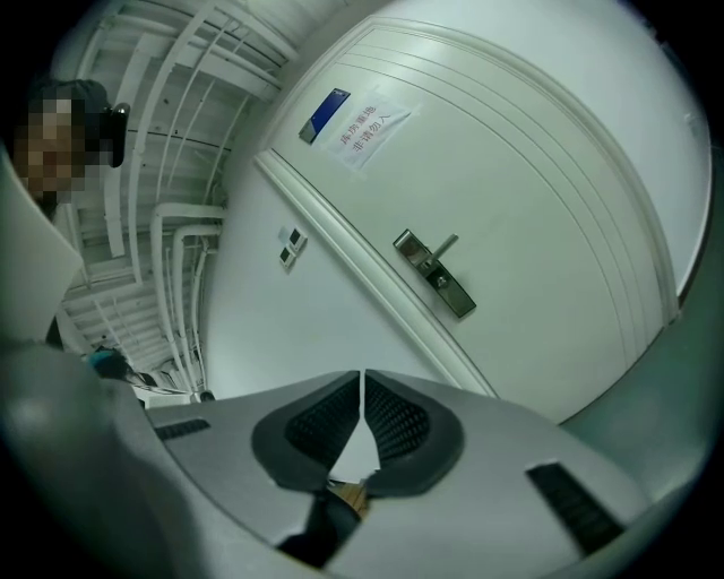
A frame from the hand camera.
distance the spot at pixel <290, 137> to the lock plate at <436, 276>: 89.2 cm
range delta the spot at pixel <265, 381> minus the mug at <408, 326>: not in the image
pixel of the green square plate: green square plate not found
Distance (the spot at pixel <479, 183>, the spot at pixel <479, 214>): 9.2 cm
